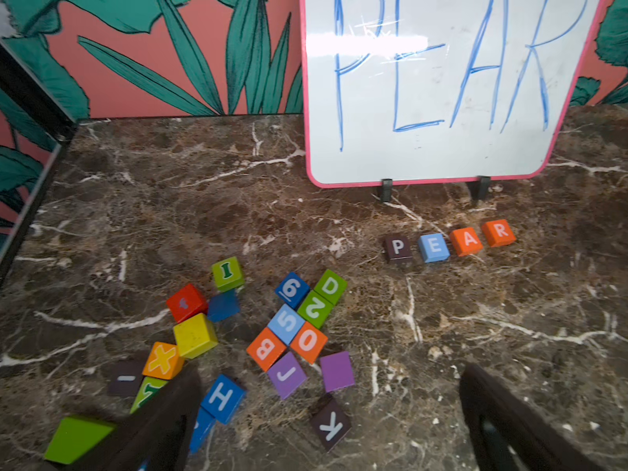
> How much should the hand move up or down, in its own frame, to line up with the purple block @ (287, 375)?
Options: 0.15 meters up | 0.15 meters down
0.15 meters down
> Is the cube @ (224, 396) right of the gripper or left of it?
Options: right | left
left
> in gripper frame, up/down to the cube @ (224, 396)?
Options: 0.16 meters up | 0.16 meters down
0.16 meters down
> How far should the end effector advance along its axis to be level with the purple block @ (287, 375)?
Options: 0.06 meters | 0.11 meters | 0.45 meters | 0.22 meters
0.11 meters
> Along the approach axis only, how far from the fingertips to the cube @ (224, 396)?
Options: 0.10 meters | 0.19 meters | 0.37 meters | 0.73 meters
0.10 meters
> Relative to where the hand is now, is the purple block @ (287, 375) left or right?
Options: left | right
left
